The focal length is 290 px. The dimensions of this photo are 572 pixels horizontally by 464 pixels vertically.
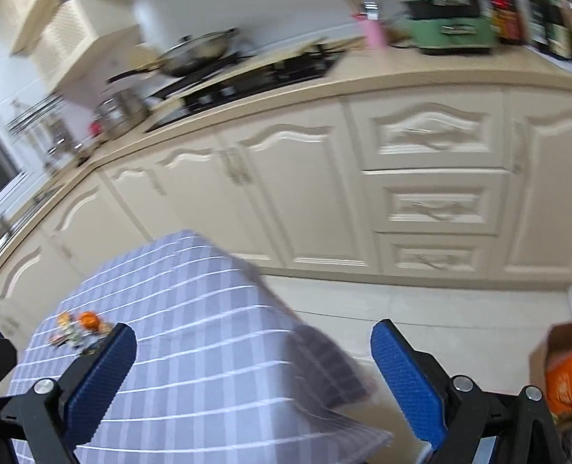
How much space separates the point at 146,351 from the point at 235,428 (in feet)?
0.543

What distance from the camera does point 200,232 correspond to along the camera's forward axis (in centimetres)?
128.4

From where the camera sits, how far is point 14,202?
1201 mm

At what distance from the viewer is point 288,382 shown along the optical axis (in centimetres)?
24.3

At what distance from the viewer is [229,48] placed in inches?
39.76

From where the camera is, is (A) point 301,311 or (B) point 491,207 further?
(A) point 301,311

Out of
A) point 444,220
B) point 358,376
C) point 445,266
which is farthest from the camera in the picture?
point 445,266

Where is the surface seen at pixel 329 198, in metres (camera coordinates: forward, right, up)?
(0.889, 0.132, 0.102)

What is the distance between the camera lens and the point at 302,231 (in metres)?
1.042

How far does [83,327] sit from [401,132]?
767mm

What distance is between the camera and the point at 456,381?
0.070 metres

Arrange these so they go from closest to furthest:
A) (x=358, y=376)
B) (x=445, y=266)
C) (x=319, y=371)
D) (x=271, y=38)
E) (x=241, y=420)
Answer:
(x=241, y=420) → (x=319, y=371) → (x=358, y=376) → (x=445, y=266) → (x=271, y=38)

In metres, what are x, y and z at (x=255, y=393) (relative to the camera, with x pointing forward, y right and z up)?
(0.235, -0.025, -0.145)

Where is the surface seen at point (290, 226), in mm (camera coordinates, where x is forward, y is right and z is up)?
(1043, 16, 21)

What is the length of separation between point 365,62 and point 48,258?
4.735 ft

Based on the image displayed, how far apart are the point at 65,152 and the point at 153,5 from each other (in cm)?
110.1

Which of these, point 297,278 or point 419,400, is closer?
point 419,400

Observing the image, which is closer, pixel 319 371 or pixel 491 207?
pixel 319 371

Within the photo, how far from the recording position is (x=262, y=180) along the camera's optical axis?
0.932 metres

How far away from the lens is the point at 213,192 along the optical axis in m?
1.059

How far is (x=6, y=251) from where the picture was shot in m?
0.809

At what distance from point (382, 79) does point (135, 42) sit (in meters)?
1.431

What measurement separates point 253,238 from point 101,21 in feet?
4.337
